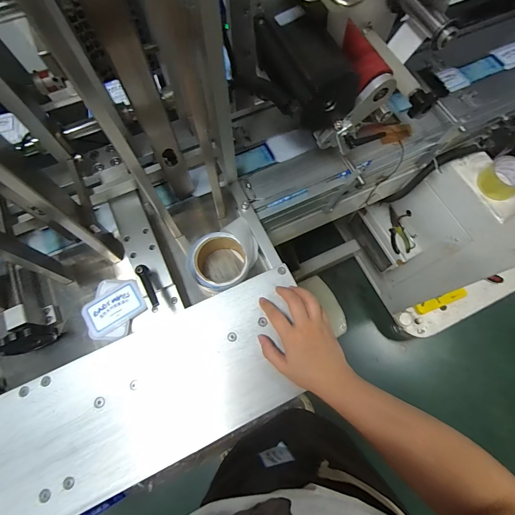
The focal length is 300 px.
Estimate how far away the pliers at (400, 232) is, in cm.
95.2
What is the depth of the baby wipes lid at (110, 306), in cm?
48.7
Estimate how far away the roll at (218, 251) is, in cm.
49.4
